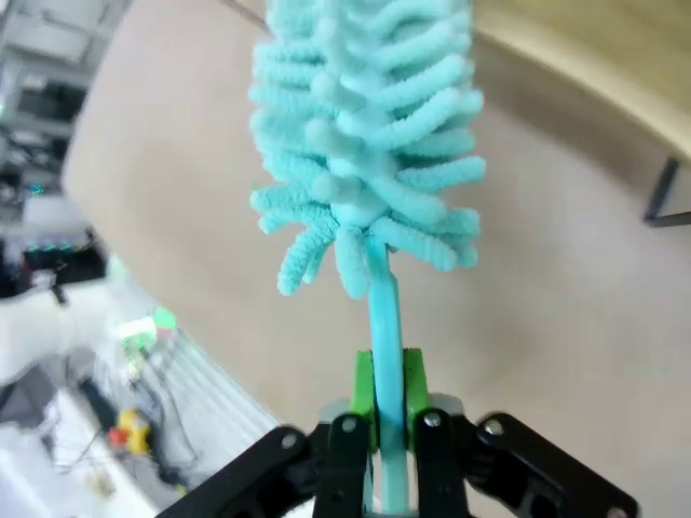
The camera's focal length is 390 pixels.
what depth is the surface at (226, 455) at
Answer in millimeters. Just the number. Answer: 631
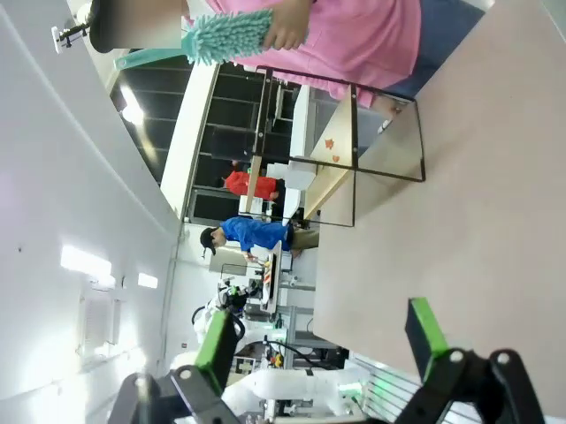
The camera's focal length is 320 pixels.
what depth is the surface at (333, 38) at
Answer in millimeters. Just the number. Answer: 659
